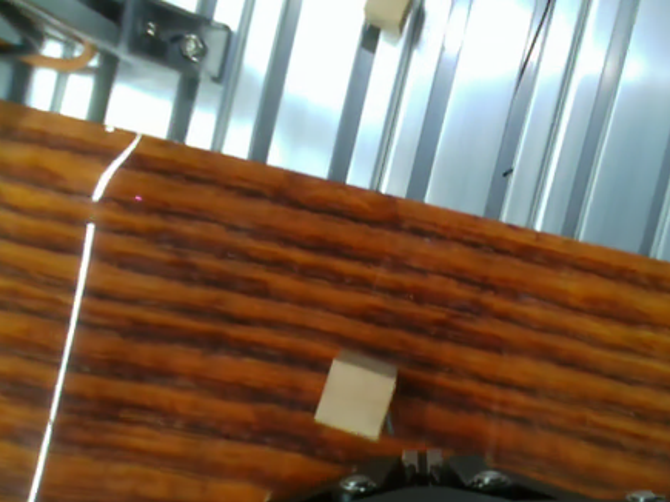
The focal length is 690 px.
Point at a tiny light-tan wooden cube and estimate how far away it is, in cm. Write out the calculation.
Position in the image: (361, 382)
Opposite edges: (345, 430), (369, 358)
Size in pixels = √((369 − 345)² + (430 − 358)²) = 76 px
Real size ≈ 3.4 cm
Distance = focal length × real size ÷ size in pixels = 690 × 3.4 ÷ 76 = 30.9 cm
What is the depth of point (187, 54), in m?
0.329
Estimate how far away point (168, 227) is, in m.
0.342
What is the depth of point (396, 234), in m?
0.345
